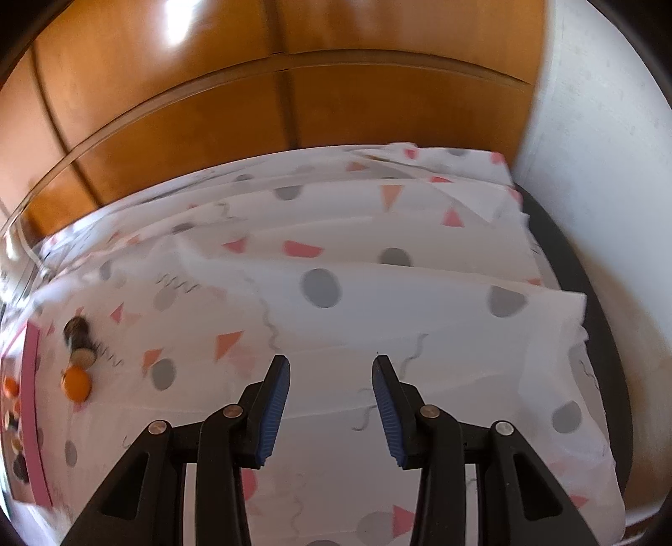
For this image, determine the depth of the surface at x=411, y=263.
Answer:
0.23 m
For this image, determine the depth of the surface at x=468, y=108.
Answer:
0.26 m
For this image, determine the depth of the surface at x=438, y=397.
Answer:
0.16 m
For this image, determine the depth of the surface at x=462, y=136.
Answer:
0.31 m
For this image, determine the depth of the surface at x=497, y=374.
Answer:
0.16 m
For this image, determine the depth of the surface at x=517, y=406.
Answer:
0.15 m
